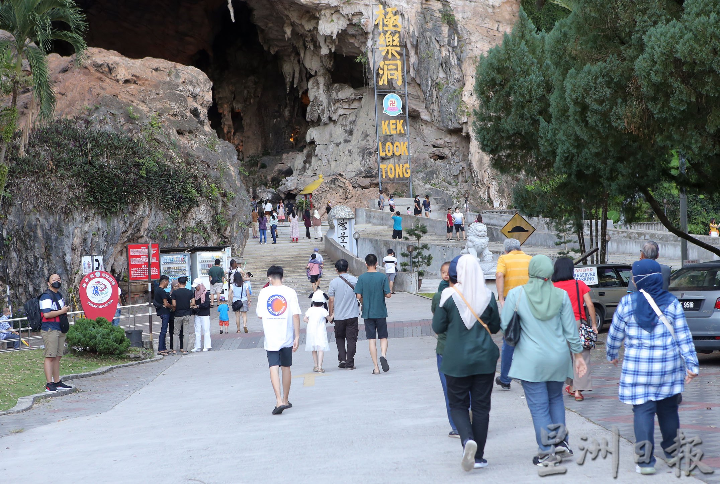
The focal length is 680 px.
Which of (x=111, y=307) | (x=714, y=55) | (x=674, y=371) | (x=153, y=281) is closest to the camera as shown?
(x=674, y=371)

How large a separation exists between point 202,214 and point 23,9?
1085 centimetres

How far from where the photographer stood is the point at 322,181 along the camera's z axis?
4762 cm

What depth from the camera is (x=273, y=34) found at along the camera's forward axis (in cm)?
4831

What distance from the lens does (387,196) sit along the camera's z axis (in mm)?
45531

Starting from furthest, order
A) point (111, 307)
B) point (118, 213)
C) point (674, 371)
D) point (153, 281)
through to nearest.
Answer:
1. point (118, 213)
2. point (153, 281)
3. point (111, 307)
4. point (674, 371)

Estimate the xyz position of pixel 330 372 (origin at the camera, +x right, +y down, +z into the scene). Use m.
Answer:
(-0.43, 1.94, 10.05)

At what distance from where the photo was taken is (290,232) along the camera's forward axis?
3541cm

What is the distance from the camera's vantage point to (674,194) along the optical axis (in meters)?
37.1

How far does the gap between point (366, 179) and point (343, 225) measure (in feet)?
62.7

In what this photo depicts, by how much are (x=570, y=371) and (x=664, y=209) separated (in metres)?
34.2

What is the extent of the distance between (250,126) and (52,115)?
123 ft

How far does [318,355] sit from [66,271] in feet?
49.5

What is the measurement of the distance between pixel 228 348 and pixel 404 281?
34.3 ft

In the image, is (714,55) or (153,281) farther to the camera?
(153,281)

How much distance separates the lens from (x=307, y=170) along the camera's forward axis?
1961 inches

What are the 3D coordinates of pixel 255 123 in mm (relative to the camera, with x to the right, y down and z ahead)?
(-8682, -9776, 56125)

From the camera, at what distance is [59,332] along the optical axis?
9.62 metres

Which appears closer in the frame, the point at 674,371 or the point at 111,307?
the point at 674,371

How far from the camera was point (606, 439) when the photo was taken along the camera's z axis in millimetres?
5434

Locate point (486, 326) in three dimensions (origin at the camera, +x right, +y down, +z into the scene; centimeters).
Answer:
(96, 64, 510)

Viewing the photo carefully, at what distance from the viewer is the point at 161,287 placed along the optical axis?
14109 mm

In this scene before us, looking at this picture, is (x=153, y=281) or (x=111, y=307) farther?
(x=153, y=281)
